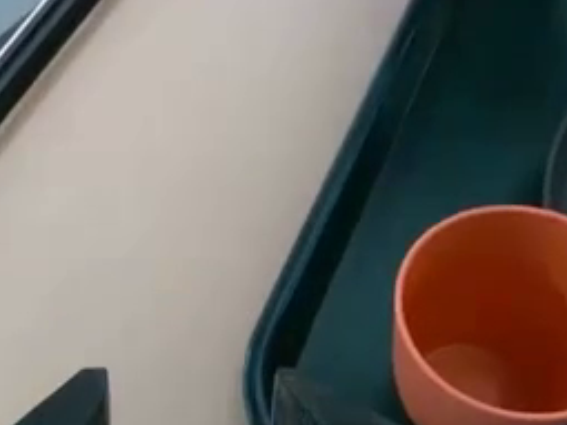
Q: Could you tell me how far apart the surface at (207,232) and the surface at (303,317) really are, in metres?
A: Approximately 0.074 metres.
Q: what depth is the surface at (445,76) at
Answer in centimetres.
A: Looks like 44.3 centimetres.
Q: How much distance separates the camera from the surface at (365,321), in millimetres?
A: The depth is 365 millimetres.
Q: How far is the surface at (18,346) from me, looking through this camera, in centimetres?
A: Roughly 36.4 centimetres from the viewpoint.
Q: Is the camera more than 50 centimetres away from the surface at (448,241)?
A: No
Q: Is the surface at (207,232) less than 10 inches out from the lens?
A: No
